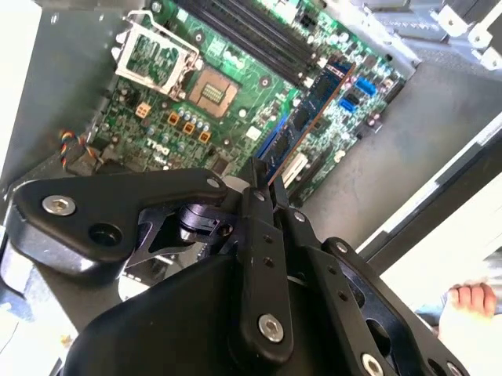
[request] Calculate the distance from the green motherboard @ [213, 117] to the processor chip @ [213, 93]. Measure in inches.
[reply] 1 inch
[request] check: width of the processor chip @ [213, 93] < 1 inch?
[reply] nope
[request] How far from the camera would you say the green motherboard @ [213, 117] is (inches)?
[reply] 13 inches
